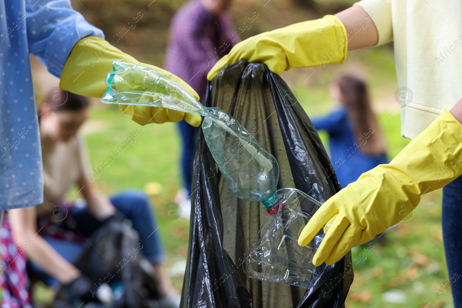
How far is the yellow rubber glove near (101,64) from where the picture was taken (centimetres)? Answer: Roughly 88.2 centimetres.
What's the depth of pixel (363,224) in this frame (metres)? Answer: Roughly 0.745 metres.
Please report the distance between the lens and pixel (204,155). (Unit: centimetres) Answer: Roughly 83.2 centimetres.
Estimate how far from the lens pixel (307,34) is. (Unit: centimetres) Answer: Roughly 88.4 centimetres.
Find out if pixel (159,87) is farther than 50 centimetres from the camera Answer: Yes.
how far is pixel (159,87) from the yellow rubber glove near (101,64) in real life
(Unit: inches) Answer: Roughly 5.2 inches.
